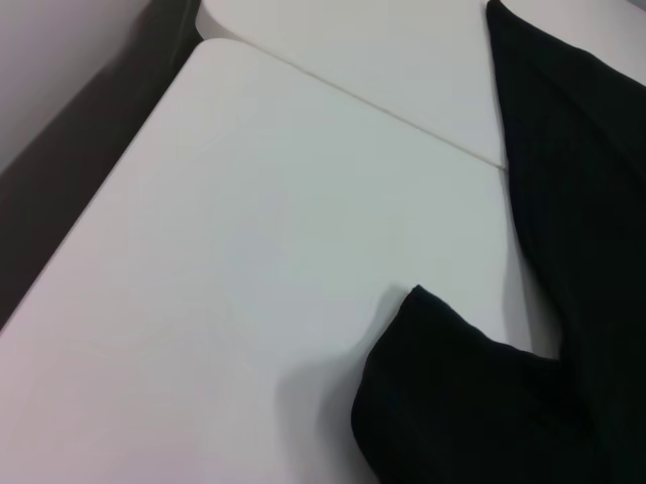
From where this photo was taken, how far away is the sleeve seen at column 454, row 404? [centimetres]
About 25.7cm from the camera.

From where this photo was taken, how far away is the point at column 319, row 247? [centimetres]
28.6cm, roughly.

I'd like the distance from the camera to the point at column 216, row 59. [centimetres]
That's 35.2cm.

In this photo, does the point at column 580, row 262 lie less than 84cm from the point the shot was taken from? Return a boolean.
true

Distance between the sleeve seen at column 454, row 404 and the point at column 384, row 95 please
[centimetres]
The distance is about 22.2cm.

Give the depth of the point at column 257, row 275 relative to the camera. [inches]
The point at column 257, row 275 sits about 10.2in away.

